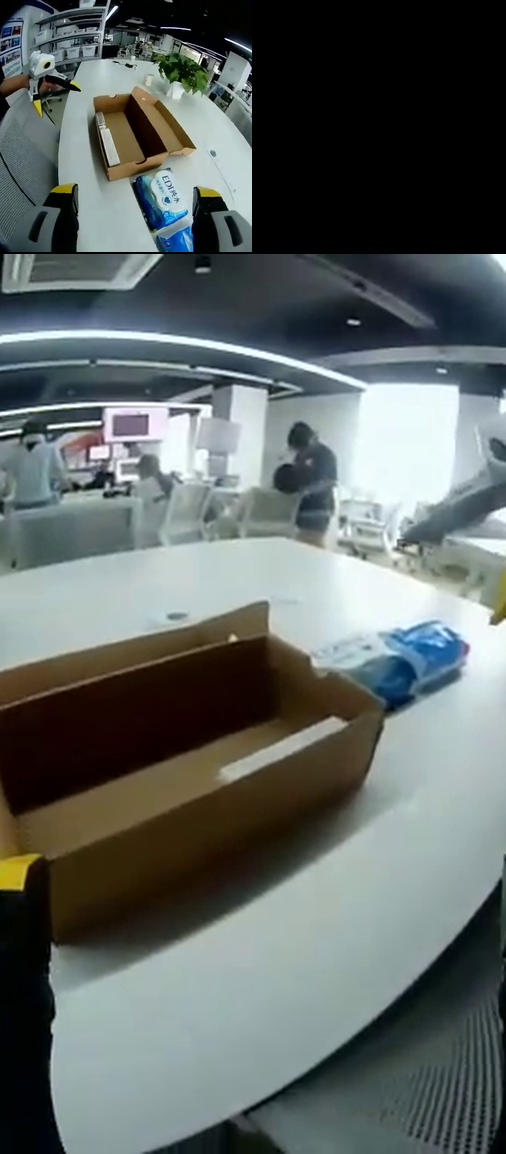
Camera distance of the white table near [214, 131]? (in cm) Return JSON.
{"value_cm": 49.0}
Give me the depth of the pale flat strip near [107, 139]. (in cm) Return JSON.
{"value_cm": 29.5}
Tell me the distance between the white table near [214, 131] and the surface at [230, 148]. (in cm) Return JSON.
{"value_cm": 14.5}
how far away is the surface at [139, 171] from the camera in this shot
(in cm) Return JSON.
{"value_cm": 27.9}
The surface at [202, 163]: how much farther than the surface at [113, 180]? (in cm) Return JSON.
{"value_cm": 6.3}
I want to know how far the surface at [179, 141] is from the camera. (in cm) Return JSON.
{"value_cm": 38.5}
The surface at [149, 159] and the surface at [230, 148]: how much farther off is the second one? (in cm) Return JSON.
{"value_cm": 16.8}
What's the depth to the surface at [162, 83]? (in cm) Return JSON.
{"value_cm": 85.4}
